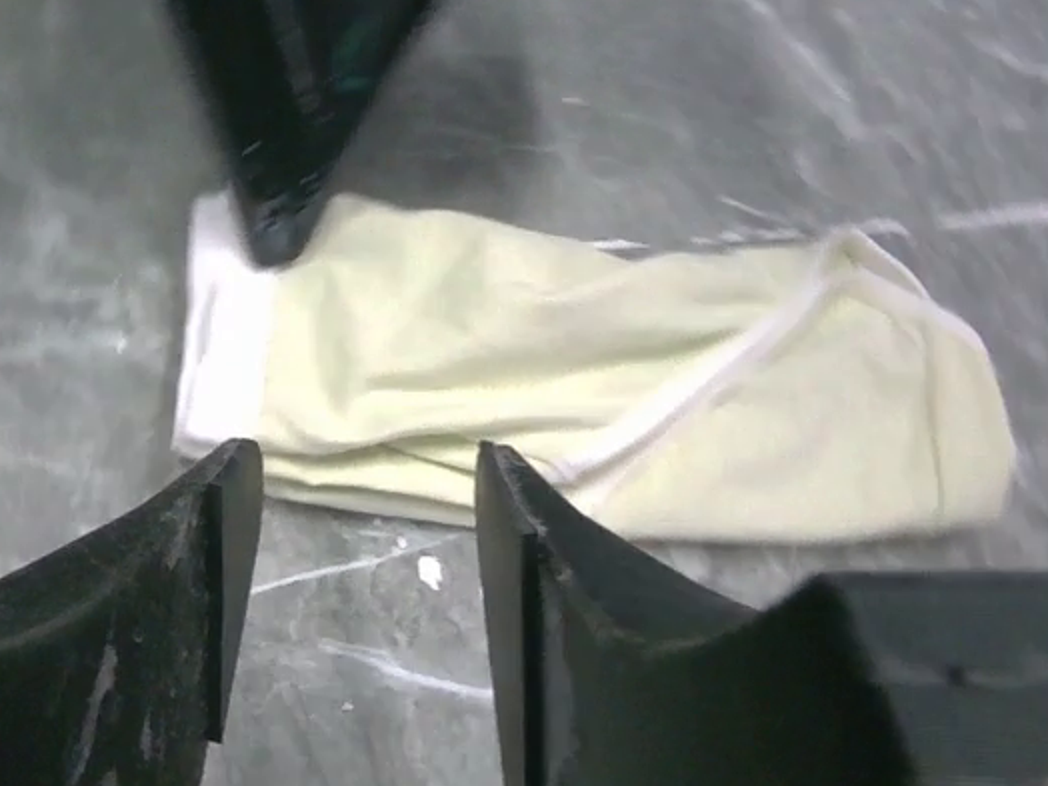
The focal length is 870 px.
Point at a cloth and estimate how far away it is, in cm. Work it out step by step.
Location: (743, 393)
Opposite edges: (184, 346), (1002, 402)
Apparent size = √((1002 − 184)² + (402 − 346)²) = 820 px
Physical size ≈ 22.6 cm
Distance from the camera = focal length × physical size / apparent size = 870 × 22.6 / 820 = 24.0 cm
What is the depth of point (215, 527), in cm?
13.0
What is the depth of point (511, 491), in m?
0.120
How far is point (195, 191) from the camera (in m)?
0.235
